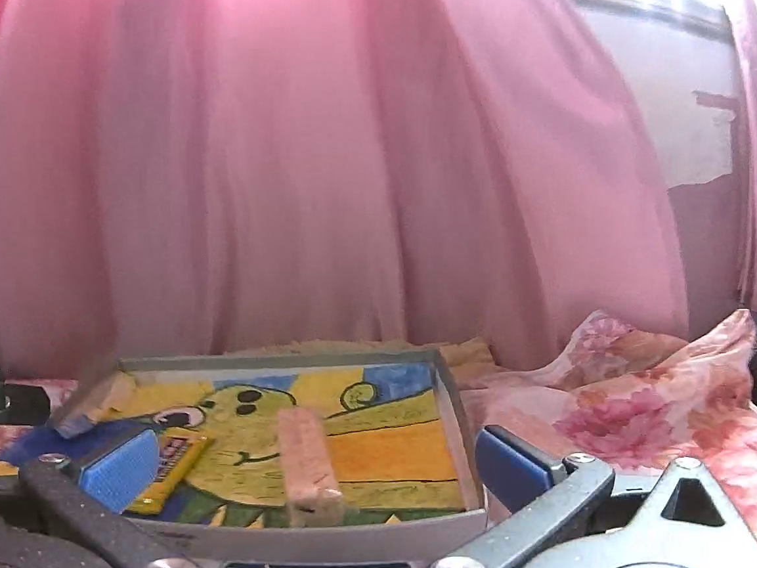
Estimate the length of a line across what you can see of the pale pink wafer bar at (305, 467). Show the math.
Physical span ≈ 3.3 cm
Opposite edges: (282, 471), (332, 463)
Apparent span = sqrt((332 - 282)^2 + (471 - 463)^2) = 51 px
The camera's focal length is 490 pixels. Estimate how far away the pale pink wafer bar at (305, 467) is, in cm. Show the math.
Distance from the camera = focal length * physical span / apparent span = 490 * 3.3 / 51 = 31.7 cm
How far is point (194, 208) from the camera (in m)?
0.572
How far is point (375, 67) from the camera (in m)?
0.482
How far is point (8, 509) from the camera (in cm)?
7.5
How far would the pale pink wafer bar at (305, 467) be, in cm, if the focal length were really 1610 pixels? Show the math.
Distance from the camera = focal length * physical span / apparent span = 1610 * 3.3 / 51 = 104.2 cm
